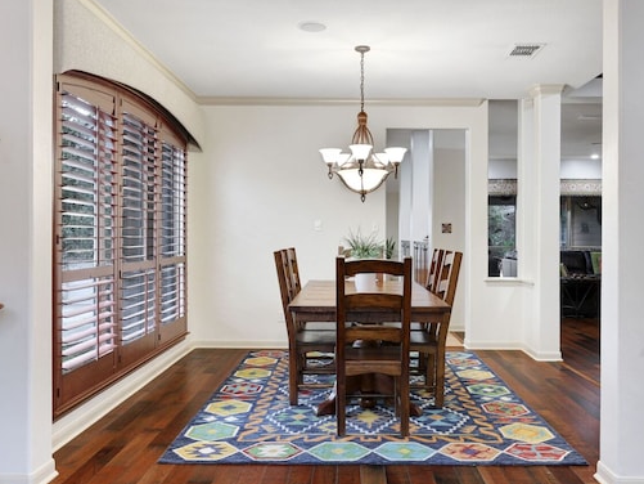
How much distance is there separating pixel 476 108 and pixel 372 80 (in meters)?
1.32

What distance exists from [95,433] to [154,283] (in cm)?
153

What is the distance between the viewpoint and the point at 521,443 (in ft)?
9.81

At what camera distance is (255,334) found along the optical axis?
18.5 ft

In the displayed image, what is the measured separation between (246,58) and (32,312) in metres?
2.56

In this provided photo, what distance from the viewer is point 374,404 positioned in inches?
144

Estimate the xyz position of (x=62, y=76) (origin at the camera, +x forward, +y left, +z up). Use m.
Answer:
(3.04, 1.42, 0.91)

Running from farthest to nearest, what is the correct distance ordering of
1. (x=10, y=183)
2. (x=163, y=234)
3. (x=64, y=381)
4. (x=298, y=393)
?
(x=163, y=234) → (x=298, y=393) → (x=64, y=381) → (x=10, y=183)

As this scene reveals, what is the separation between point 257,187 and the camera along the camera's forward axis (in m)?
5.59

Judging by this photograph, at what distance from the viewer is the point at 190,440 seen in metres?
3.07

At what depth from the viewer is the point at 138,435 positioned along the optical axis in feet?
10.5

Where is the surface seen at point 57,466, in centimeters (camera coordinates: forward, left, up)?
(277, 131, -111)

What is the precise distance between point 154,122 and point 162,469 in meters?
2.81

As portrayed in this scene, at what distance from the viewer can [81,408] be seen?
3.34 m

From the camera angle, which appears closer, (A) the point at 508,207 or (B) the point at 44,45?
(B) the point at 44,45

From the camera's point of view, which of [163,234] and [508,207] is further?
[508,207]

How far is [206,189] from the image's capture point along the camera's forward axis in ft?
18.4

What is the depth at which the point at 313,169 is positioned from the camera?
18.2ft

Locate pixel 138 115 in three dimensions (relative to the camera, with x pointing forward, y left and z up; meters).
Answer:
(4.14, 1.38, 0.95)

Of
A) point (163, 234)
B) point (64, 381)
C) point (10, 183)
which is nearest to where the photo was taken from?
point (10, 183)

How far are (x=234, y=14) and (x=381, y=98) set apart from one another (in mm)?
2352

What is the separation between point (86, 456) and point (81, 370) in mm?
568

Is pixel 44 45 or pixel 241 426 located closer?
pixel 44 45
